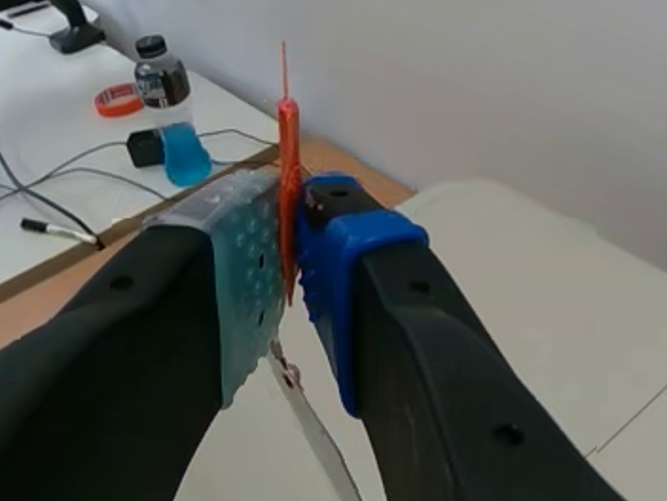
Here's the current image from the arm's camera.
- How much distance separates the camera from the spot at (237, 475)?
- About 472 millimeters
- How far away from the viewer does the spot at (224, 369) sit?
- About 110 millimeters
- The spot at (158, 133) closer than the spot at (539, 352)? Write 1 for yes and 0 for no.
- 0
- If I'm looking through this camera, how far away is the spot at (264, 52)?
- About 1174 millimeters
